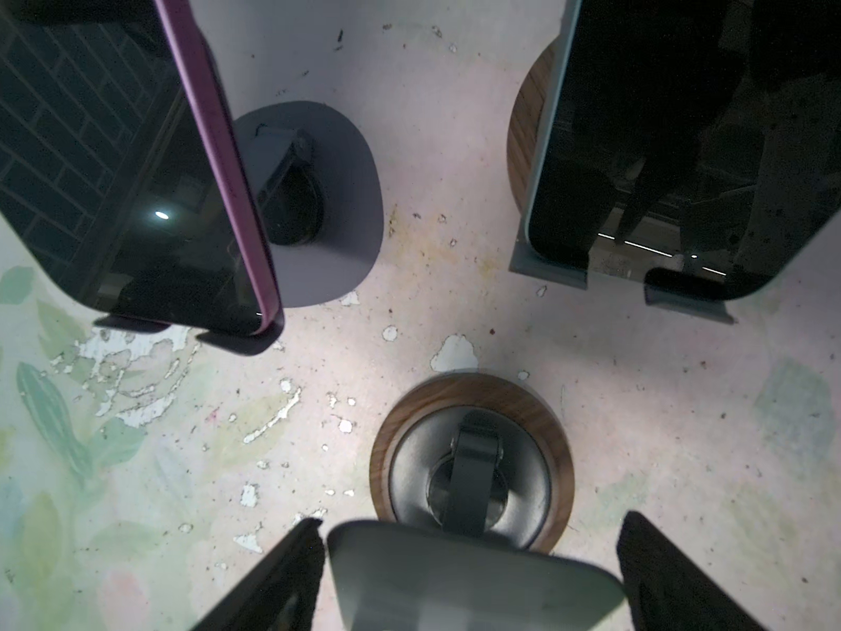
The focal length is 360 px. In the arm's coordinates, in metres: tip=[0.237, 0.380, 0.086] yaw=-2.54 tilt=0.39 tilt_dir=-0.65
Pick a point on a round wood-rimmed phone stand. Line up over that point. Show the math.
Round wood-rimmed phone stand: pixel (556, 431)
Where the gripper would land: (476, 455)
Gap right in the image ≈ 0.033 m
Gap up in the image ≈ 0.002 m
Image right, in the arm's axes = (cos(yaw), sin(yaw)) = (cos(-2.54), sin(-2.54)) = (-0.824, -0.566)
Image up, in the arm's axes = (-sin(yaw), cos(yaw)) = (0.566, -0.824)
Move = gap right · image right + gap up · image up = 0.033 · (-0.824, -0.566) + 0.002 · (0.566, -0.824) = (-0.026, -0.020) m
Goal = tip + move = (0.237, 0.380) + (-0.026, -0.020) = (0.211, 0.360) m
Distance to move = √((-0.026)² + (-0.020)²) = 0.033 m
Lined up already (within 0.02 m)? 0.033 ≥ 0.02, so no
